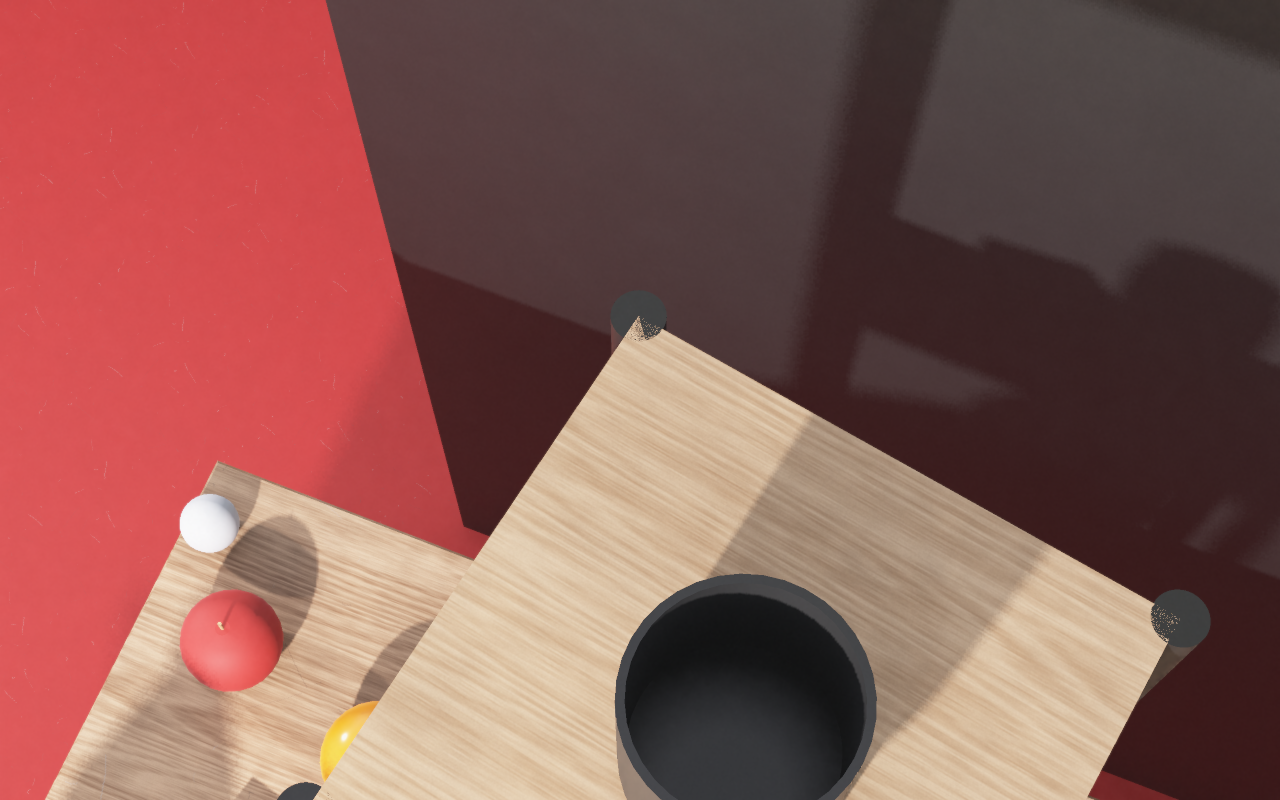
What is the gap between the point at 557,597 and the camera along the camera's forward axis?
67.5 centimetres

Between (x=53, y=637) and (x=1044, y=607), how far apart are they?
1.786m

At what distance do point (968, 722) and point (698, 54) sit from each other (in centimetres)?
59.5

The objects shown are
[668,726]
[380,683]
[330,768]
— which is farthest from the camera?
[380,683]

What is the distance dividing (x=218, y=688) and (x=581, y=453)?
641 millimetres

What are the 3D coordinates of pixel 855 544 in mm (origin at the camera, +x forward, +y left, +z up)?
(683, -76, -51)

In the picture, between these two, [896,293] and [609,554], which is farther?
[896,293]

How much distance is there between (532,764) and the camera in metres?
0.654

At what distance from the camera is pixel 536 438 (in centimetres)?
190.6

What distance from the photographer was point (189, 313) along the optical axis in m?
2.401

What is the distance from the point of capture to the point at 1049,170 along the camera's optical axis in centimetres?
112.4

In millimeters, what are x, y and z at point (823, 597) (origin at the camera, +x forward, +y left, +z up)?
(676, -64, -69)

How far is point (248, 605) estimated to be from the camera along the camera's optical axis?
1258 mm

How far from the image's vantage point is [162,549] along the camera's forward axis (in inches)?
90.01

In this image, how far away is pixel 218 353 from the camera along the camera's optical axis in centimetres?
238.1

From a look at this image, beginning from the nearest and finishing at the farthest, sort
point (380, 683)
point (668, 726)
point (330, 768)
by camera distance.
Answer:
point (668, 726)
point (330, 768)
point (380, 683)

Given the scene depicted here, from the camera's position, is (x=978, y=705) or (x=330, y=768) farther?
(x=330, y=768)

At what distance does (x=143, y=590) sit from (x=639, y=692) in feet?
5.653

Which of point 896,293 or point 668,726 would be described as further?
point 896,293

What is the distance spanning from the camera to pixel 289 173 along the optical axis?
8.121ft

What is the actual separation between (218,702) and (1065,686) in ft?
2.511

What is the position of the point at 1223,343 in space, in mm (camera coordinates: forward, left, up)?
(1226, -370, 36)

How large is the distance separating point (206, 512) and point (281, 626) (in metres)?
0.093
